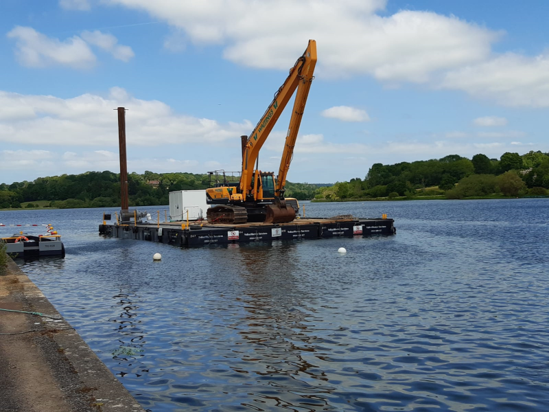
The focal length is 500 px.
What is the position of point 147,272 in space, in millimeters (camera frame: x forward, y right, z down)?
(22578, -5705, 2984)

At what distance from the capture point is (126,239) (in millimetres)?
44094

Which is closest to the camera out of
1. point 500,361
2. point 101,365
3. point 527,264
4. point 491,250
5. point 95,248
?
point 101,365

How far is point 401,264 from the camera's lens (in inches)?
889

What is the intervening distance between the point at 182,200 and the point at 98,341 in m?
36.2

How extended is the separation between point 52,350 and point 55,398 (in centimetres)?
211

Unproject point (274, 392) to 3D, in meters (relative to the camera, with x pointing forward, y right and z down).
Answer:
(7.93, 0.01, 2.95)

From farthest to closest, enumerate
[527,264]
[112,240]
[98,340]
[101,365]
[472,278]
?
[112,240], [527,264], [472,278], [98,340], [101,365]

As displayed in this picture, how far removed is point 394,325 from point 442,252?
16989 millimetres

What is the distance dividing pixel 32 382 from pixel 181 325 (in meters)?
5.77

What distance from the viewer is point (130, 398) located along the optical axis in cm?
616

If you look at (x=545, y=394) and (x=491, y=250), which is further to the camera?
(x=491, y=250)

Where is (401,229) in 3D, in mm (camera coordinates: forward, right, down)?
(48062, 12145, 2205)

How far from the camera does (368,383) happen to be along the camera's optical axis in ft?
27.1

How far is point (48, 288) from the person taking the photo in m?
18.5

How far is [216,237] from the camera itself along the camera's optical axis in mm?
32406

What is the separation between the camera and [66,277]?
70.7ft

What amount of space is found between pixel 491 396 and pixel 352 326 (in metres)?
4.27

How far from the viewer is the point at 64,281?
2030 centimetres

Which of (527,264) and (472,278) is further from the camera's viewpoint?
(527,264)

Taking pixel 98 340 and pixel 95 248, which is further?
pixel 95 248

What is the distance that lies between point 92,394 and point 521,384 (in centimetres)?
659

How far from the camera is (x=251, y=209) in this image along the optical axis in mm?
37594
